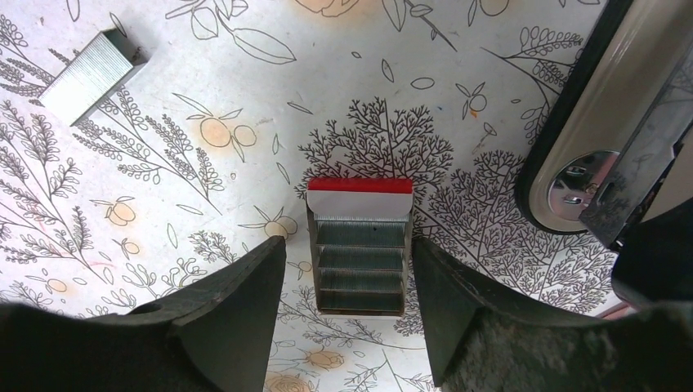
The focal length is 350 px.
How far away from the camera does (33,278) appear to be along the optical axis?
17.5 cm

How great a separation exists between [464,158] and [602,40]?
0.170ft

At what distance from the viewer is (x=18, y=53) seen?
116 mm

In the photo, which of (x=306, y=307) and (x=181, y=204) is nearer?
(x=181, y=204)

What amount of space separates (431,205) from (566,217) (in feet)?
0.158

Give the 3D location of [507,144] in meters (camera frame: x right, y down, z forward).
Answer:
(0.056, -0.020, 0.125)

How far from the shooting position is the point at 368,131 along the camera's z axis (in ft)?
0.409

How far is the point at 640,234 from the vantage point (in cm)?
8.5

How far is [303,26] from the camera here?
0.107 m

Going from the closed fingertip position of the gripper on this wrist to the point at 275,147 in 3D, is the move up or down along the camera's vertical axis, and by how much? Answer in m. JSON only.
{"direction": "up", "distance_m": 0.038}

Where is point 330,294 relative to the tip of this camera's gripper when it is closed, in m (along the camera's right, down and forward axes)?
(-0.008, 0.024, 0.010)

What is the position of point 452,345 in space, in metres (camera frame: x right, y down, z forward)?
(0.026, 0.037, 0.091)

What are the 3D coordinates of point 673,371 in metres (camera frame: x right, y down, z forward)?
(0.031, 0.016, 0.033)

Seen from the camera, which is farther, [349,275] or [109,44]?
[349,275]

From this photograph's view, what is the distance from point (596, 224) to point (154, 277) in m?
0.184

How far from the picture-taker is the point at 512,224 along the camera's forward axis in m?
0.143

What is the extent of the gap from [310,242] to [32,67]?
0.371 ft

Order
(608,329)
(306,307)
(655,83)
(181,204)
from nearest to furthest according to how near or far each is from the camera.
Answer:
(608,329) < (655,83) < (181,204) < (306,307)

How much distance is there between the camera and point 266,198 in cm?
14.3

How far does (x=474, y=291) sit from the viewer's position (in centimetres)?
8.5

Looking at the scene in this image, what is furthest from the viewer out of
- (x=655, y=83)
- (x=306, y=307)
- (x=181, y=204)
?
(x=306, y=307)

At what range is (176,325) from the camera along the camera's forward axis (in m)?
0.058

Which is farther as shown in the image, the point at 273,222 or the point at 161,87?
the point at 273,222

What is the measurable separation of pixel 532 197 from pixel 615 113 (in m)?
0.036

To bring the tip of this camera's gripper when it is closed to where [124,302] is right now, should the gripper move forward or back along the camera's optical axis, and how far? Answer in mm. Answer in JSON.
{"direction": "forward", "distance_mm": 33}

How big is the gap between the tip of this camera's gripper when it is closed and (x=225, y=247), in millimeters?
55

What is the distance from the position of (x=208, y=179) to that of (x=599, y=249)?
16.4 centimetres
